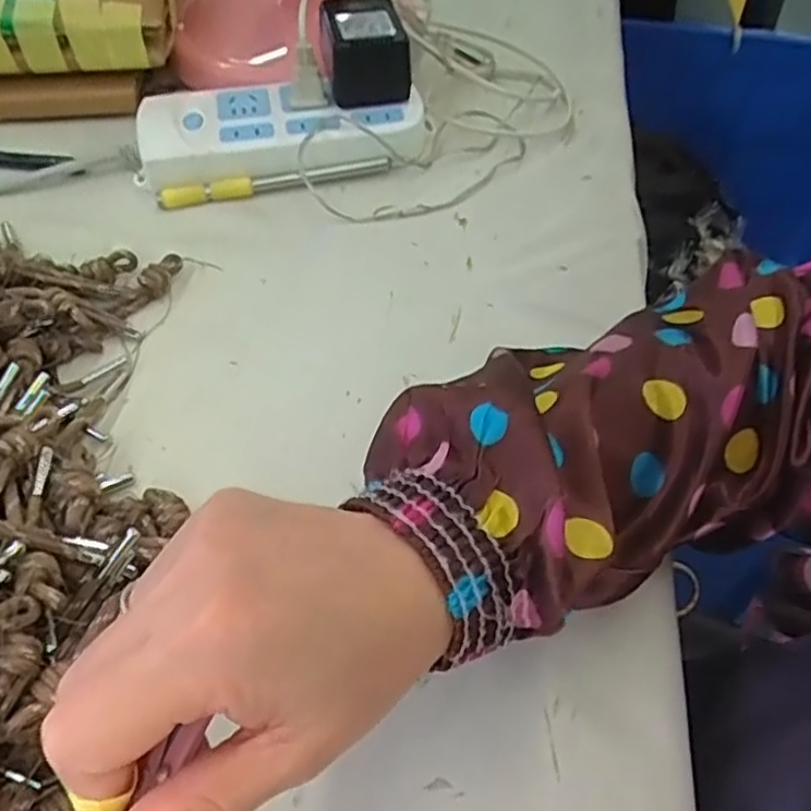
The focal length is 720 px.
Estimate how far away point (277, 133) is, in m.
0.467
